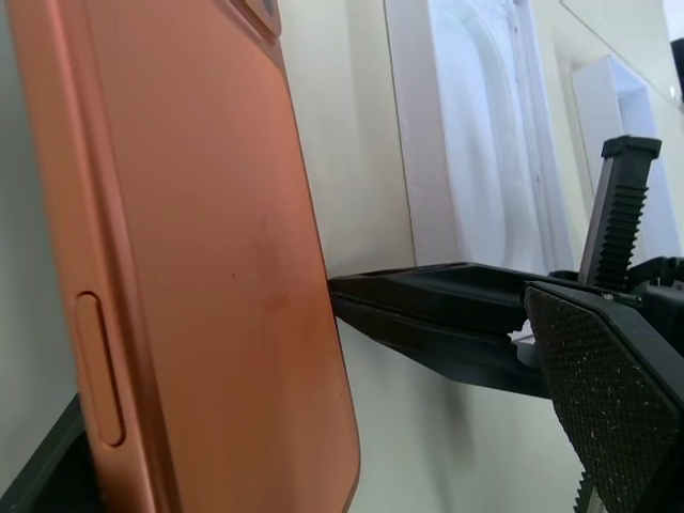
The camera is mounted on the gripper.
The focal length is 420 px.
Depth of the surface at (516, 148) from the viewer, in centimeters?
23.0 cm
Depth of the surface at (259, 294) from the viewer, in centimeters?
9.0 cm
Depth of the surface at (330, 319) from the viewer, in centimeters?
11.8 cm
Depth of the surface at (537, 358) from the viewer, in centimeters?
11.4 cm
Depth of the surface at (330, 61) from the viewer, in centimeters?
15.3 cm
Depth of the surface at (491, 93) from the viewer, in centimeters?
22.3 cm
